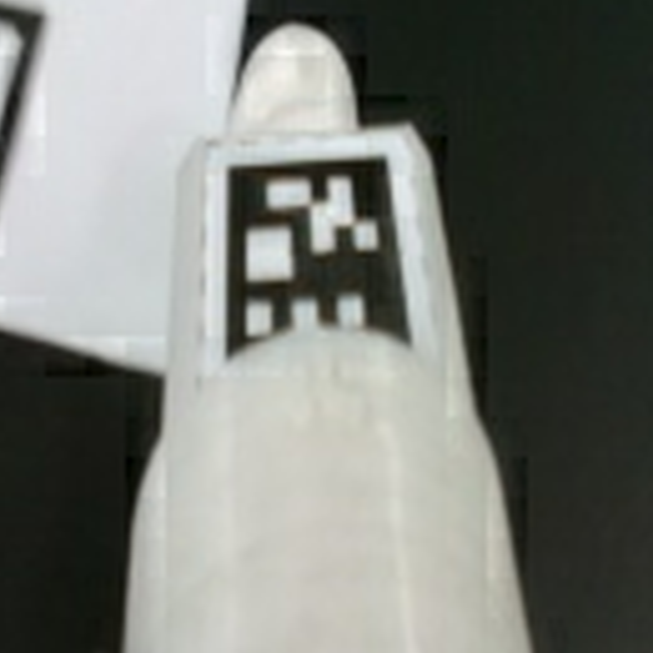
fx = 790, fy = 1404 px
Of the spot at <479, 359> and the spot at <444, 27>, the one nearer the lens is the spot at <479, 359>.
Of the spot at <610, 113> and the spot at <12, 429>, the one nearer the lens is the spot at <12, 429>.
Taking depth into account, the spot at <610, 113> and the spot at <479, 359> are 6 centimetres apart.
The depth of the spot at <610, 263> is 18 centimetres.
